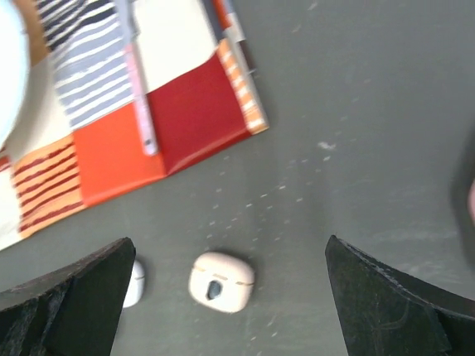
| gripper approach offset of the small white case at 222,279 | 4.1 centimetres |
